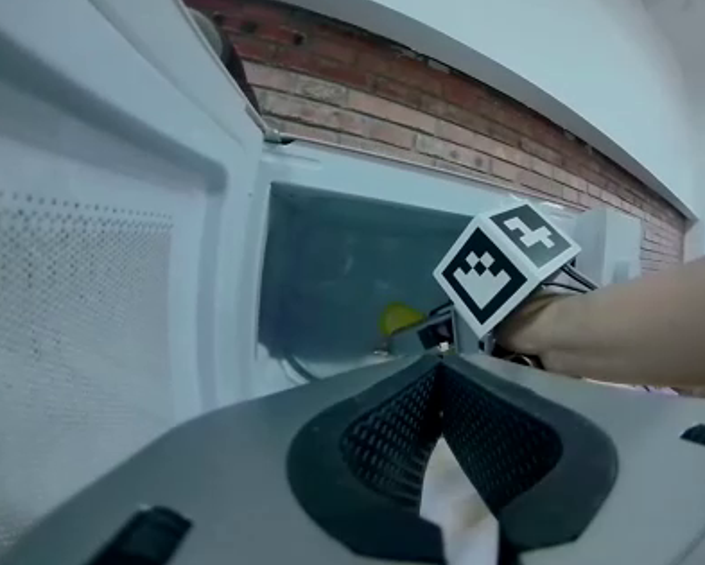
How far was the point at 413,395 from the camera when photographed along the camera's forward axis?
92 millimetres

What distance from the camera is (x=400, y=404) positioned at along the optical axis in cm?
8.7

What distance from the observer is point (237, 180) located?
138mm

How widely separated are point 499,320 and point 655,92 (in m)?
1.860

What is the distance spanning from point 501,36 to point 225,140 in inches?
29.15

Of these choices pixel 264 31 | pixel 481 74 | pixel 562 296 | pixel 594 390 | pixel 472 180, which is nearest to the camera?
pixel 594 390

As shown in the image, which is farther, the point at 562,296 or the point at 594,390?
the point at 562,296

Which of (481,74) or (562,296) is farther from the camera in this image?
(481,74)

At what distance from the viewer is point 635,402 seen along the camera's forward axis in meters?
0.051

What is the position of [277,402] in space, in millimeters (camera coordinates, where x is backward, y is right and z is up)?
(-86, -24, -37)

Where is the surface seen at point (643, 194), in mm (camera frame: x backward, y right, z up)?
(-863, 1540, 412)

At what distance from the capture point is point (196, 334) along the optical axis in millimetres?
133

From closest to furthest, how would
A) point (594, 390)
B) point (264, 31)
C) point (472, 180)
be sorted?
point (594, 390), point (472, 180), point (264, 31)

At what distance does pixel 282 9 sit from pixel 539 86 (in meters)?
0.678

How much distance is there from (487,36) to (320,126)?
460 mm

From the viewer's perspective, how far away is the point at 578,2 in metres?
0.441

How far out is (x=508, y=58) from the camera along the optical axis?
1.442 ft

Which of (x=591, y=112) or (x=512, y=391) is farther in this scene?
(x=591, y=112)

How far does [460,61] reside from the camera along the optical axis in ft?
1.561

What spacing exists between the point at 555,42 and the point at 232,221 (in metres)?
0.994

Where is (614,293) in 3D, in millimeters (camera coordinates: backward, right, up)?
(-124, 165, -16)

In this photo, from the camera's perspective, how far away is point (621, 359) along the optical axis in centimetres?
11.7

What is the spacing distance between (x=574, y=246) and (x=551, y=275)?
4.1 cm
